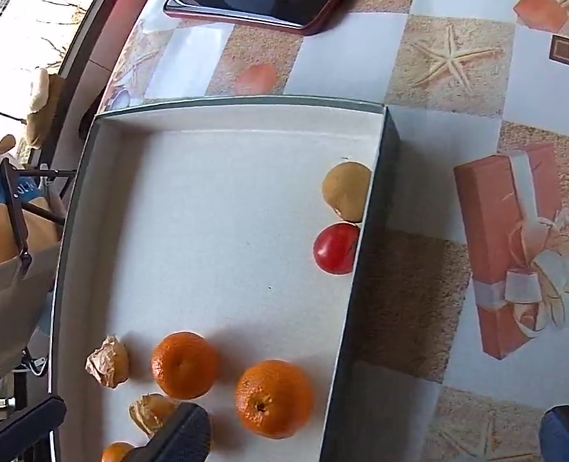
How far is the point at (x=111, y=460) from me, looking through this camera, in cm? around 19.7 cm
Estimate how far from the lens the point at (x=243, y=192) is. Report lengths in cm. around 21.4 cm
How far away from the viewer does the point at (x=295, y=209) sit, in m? around 0.199 m
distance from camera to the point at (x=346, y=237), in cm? around 16.7 cm
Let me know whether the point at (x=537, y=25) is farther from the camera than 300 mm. no
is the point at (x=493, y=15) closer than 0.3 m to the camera yes
